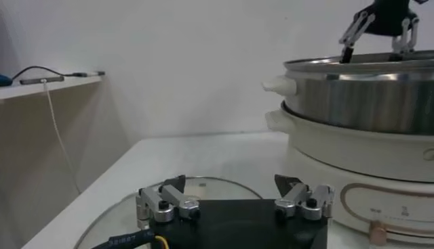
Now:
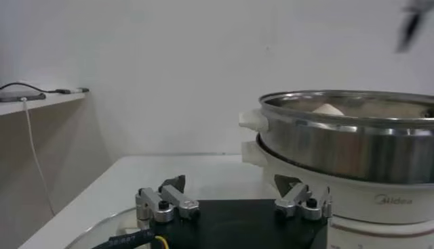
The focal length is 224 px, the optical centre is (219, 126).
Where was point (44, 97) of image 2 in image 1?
[62, 79]
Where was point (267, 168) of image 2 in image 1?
[294, 134]
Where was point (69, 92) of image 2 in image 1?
[86, 75]
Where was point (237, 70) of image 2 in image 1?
[253, 43]
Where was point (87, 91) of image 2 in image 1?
[103, 74]
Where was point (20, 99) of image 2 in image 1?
[40, 80]
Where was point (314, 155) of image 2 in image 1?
[349, 111]
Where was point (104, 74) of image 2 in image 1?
[119, 55]
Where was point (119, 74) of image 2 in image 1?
[133, 54]
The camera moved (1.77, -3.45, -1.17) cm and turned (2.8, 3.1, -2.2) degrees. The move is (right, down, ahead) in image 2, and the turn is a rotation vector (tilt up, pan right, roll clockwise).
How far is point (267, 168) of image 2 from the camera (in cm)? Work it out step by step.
In image 1: (294, 134)
Lens distortion: small
Without the rotation = (294, 134) rotated by (-2.8, -3.1, 2.2) degrees = (280, 147)
Disparity in y = 147 - 168 = -21 px
Pixels from centre = 147 - 126 = 21 px
Depth = (focal length · move down - pixels from centre · move ahead) / disparity = (224 · (-3.45) - 21 · (-1.17)) / (-21) = (-772.8 - (-24.57)) / (-21) = -748.23 / (-21) = 35.6 cm
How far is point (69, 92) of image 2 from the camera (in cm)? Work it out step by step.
In image 1: (86, 75)
Lens distortion: small
Without the rotation = (86, 75) rotated by (-2.8, -3.1, 2.2) degrees = (73, 79)
Disparity in y = 79 - 92 = -13 px
Pixels from centre = 79 - 126 = -47 px
Depth = (focal length · move down - pixels from centre · move ahead) / disparity = (224 · (-3.45) - (-47) · (-1.17)) / (-13) = (-772.8 - 54.99) / (-13) = -827.79 / (-13) = 63.7 cm
